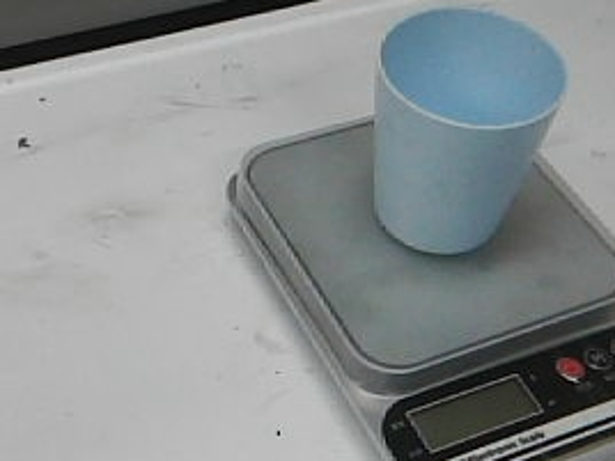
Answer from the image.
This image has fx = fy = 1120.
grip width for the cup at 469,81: 66 mm
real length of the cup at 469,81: 99 mm
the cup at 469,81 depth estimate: 476 mm
